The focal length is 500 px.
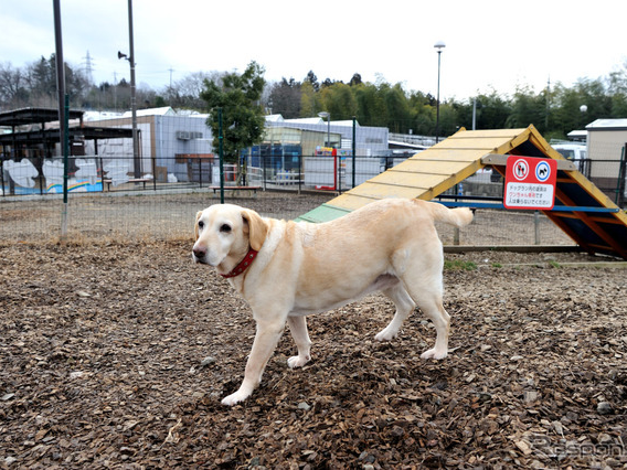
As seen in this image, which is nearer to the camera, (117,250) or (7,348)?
(7,348)

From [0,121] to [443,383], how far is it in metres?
33.8

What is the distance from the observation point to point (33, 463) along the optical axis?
2671mm

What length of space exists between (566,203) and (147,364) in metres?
7.07

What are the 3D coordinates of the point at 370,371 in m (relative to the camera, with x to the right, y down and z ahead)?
(0.39, 0.93, 3.45)

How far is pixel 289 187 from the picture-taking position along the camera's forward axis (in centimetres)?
2502

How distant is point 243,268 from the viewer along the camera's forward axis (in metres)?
3.25

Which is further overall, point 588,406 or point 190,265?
point 190,265

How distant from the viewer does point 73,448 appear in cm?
280

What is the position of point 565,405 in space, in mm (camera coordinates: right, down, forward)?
(1432, 968, 2862)

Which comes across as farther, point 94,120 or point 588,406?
point 94,120

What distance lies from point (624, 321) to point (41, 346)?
4.88 meters

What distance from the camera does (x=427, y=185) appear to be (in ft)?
20.4

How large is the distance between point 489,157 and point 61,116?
20.6m

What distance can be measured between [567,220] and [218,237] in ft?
24.6

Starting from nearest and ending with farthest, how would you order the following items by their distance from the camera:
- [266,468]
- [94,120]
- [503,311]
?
[266,468], [503,311], [94,120]

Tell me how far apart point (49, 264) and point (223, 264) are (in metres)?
4.87

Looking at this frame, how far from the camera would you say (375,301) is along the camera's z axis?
5.38 m

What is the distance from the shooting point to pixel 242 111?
24945mm

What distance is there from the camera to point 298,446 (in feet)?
8.54

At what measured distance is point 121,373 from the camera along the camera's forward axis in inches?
146

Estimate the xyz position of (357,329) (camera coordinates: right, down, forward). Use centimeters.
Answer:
(39, 84, 448)

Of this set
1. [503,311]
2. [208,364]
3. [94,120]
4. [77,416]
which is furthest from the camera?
[94,120]
